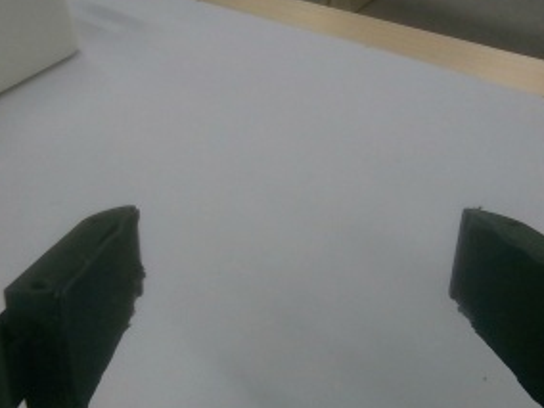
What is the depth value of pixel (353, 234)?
23.3 centimetres.
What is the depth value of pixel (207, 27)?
40.4 centimetres.
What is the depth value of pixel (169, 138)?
29.2 centimetres.
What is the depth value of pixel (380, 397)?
17.7 centimetres.
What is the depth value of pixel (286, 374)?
18.4 centimetres.
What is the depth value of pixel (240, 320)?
20.1 centimetres.
